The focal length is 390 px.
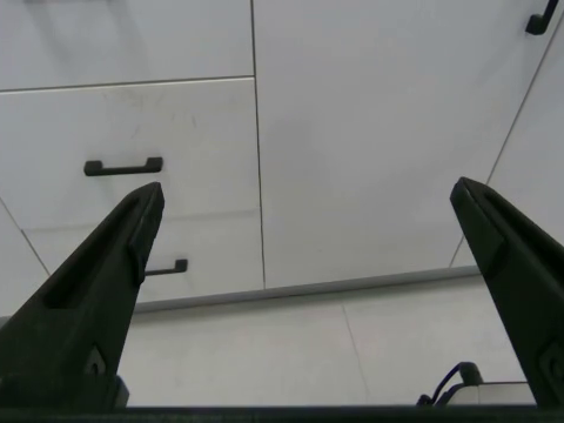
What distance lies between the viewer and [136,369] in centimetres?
73.9

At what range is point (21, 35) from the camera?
41.8 centimetres

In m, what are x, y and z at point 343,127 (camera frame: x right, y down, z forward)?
(0.088, -0.120, 0.548)

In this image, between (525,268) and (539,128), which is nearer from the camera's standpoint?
(525,268)

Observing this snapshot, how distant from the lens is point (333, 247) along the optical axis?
2.313ft

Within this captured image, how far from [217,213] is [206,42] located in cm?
25.9

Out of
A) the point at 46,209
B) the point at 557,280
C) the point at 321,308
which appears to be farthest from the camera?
the point at 321,308

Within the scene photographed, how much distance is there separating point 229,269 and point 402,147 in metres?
0.367

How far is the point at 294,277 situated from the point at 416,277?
0.321 metres

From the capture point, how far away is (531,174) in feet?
2.174

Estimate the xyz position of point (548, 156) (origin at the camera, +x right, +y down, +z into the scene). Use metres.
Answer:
(0.451, -0.093, 0.642)

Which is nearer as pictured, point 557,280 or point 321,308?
point 557,280

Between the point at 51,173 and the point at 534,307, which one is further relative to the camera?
the point at 51,173

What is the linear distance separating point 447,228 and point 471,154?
0.163m

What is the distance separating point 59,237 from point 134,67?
307 mm

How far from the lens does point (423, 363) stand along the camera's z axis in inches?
29.78

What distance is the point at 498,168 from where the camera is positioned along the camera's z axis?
0.643 m

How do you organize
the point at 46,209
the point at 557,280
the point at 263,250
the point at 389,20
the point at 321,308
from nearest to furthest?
the point at 557,280 < the point at 389,20 < the point at 46,209 < the point at 263,250 < the point at 321,308

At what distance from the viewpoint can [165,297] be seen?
71.9 cm

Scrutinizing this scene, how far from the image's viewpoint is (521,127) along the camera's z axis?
1.950ft

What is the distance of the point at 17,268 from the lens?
0.620 meters

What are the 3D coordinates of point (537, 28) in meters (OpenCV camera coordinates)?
(0.320, -0.229, 0.476)

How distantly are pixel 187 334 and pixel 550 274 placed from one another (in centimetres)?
78.8
